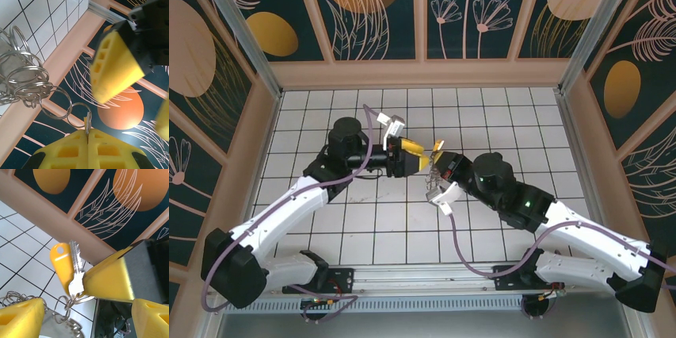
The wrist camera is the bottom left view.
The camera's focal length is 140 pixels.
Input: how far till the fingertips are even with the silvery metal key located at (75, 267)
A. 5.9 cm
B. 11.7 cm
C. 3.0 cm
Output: C
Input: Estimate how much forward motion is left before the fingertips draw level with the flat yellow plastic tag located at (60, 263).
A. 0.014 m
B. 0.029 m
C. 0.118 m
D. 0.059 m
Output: B
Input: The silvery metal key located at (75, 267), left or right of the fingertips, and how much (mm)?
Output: 10 mm left
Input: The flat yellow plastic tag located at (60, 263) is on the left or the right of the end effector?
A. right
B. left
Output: B
